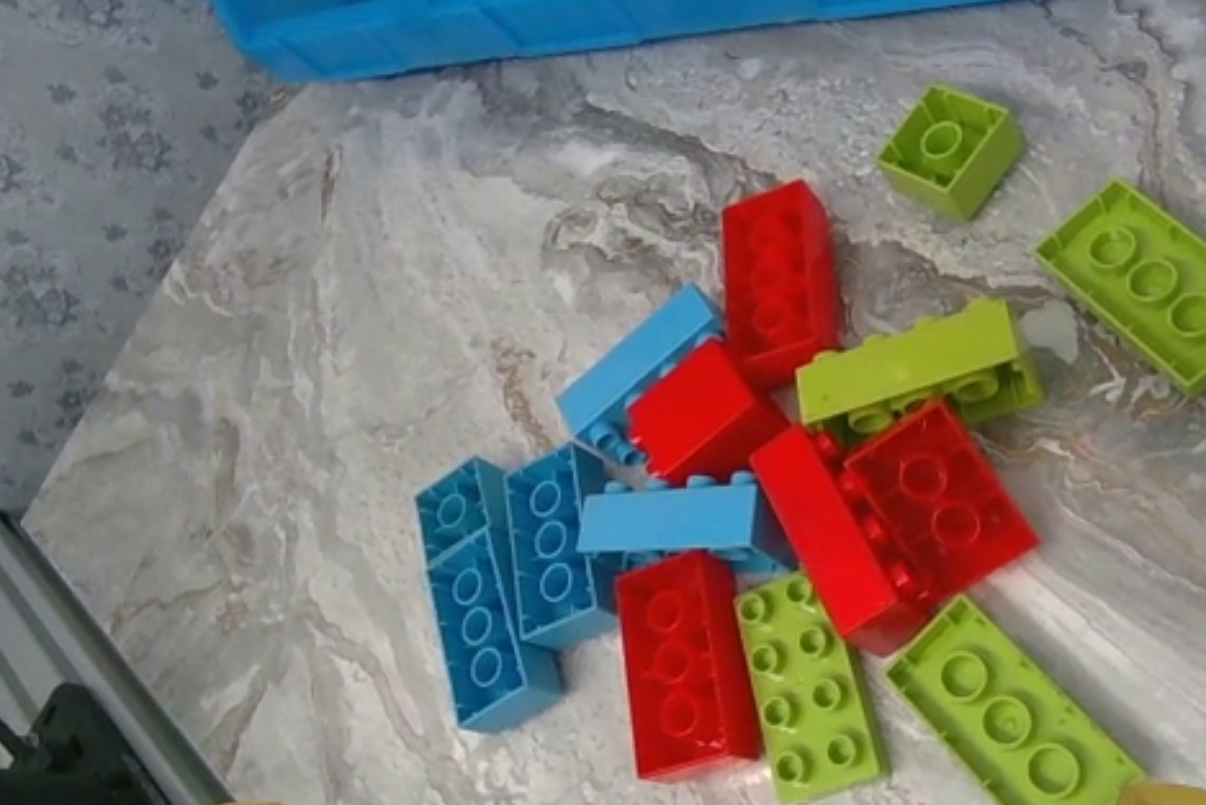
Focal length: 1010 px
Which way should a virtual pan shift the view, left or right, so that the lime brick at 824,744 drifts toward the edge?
left
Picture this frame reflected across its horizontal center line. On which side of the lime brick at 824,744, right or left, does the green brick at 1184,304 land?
right
